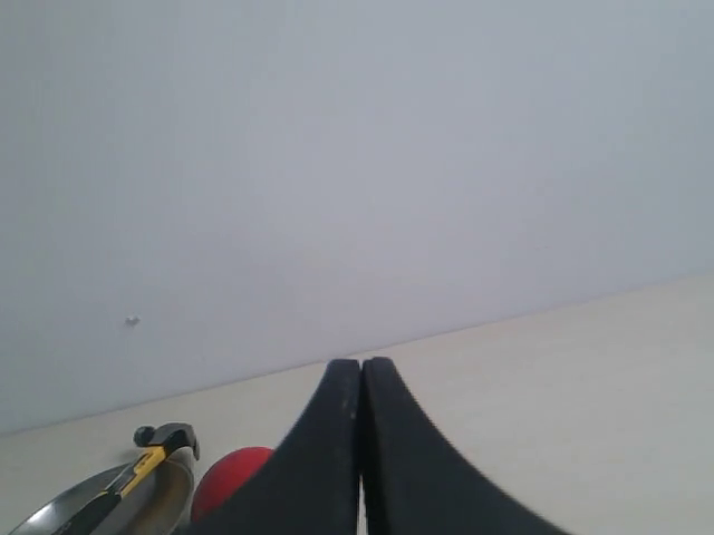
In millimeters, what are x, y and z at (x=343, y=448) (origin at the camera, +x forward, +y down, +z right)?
(81, 30, -2)

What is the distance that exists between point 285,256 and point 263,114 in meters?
0.173

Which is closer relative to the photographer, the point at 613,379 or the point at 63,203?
the point at 613,379

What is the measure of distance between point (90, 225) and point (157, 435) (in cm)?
27.7

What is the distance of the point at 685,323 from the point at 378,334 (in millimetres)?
337

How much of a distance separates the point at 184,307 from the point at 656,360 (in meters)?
0.540

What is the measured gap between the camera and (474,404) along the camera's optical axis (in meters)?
0.527

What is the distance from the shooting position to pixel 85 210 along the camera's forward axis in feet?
2.254

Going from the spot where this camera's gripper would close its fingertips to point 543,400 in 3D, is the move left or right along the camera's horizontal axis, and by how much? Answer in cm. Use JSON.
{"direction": "right", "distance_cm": 16.9}

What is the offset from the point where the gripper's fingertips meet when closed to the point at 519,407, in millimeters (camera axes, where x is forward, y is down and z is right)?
(383, 113, 148)

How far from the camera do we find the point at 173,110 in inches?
25.05

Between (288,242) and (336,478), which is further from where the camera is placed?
(288,242)

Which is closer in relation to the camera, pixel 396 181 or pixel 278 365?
pixel 396 181

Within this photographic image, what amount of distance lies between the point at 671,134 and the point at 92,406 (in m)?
0.809

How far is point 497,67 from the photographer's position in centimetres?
58.7

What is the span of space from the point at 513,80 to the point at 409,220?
189 mm

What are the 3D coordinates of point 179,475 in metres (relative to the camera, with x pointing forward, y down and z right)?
(0.548, 0.226, -0.174)

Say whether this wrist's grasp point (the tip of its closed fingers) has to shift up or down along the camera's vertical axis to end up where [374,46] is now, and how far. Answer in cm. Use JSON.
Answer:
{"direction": "up", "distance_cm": 24.8}

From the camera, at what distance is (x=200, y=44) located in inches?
23.95

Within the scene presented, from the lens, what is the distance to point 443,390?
567mm

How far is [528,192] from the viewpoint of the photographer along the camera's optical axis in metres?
0.627

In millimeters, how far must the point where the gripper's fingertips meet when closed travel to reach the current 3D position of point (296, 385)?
583

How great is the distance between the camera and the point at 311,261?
680 mm

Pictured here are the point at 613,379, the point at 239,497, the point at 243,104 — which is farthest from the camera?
the point at 243,104

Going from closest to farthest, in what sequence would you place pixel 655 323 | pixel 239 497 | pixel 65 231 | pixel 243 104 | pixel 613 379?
pixel 239 497
pixel 613 379
pixel 655 323
pixel 243 104
pixel 65 231

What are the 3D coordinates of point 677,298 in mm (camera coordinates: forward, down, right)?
(603, 56, 350)

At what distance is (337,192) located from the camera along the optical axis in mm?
648
